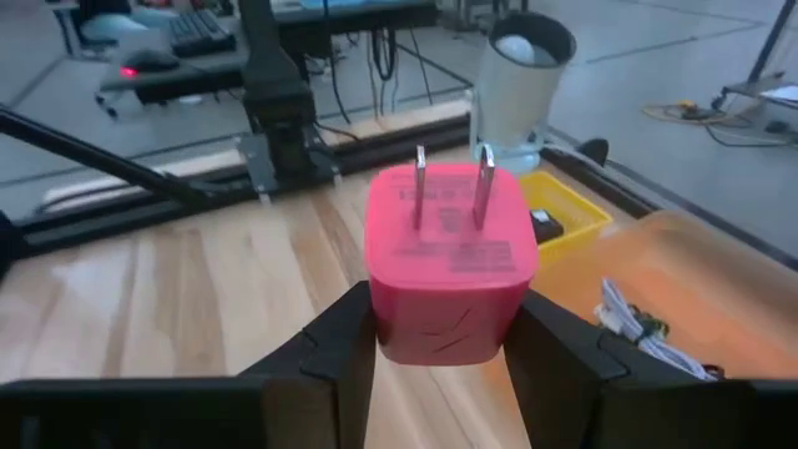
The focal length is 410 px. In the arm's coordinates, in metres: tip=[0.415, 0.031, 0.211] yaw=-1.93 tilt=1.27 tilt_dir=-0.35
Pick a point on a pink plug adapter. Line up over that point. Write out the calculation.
Pink plug adapter: at (450, 235)
Where the gripper would land: (440, 297)
Error right in the picture ≈ 0.000 m
Error up in the picture ≈ -0.011 m (measured parallel to the ground, though from here the point appears above the landing spot)
Picture right, in the arm's axes = (cos(yaw), sin(yaw)) = (cos(-1.93), sin(-1.93)) = (-0.352, -0.936)
Picture up, in the arm's axes = (-sin(yaw), cos(yaw)) = (0.936, -0.352)
Move = error right · picture right + error up · picture up = 0.000 · (-0.352, -0.936) + (-0.011) · (0.936, -0.352) = (-0.010, 0.004) m
Goal = tip + move = (0.415, 0.031) + (-0.010, 0.004) = (0.405, 0.035) m
Length of the move = √((-0.010)² + 0.004²) = 0.011 m
Lined up already (within 0.02 m)? 0.011 < 0.02, so yes
